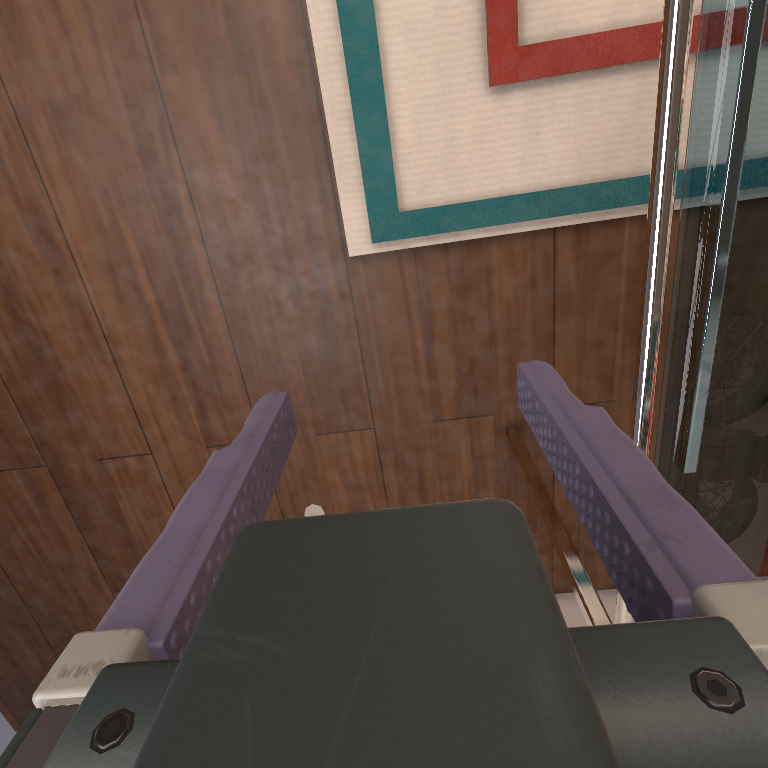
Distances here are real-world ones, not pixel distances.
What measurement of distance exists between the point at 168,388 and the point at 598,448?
3.674ft

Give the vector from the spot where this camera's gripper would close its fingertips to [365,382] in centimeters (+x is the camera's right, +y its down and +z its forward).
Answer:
(-4.9, -0.9, 89.7)

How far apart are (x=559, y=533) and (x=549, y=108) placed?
0.735 metres

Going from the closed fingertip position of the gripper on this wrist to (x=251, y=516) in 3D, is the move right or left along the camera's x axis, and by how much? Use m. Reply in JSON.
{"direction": "left", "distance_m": 0.041}

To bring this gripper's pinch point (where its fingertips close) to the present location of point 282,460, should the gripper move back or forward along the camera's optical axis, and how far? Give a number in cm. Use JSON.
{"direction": "back", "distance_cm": 1.9}

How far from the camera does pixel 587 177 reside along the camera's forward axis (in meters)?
0.866

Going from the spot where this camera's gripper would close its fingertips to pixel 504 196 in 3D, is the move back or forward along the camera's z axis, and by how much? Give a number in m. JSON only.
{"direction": "forward", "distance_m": 0.705}

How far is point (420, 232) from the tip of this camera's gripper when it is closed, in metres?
0.795

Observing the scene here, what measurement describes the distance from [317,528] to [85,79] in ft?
3.619

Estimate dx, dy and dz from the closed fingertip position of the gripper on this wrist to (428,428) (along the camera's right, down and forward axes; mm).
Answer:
(99, 101, 941)

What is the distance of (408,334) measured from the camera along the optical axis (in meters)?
1.016

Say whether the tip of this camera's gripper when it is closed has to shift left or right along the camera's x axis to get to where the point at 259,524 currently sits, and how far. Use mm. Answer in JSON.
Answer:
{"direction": "left", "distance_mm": 21}

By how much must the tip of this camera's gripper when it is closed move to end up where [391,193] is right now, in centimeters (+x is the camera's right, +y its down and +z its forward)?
(0.7, -36.3, 70.7)

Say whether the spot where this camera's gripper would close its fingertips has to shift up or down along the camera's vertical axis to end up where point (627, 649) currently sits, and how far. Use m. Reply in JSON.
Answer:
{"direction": "down", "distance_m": 0.026}

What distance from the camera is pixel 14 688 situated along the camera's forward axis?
1543 mm

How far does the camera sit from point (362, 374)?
1.057m

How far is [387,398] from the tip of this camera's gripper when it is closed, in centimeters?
91.2

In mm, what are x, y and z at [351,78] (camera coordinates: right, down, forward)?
(-56, -527, 803)

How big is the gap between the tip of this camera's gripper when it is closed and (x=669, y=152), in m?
0.201

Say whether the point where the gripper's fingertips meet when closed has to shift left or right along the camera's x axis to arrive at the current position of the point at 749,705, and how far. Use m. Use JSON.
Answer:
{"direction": "right", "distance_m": 0.030}
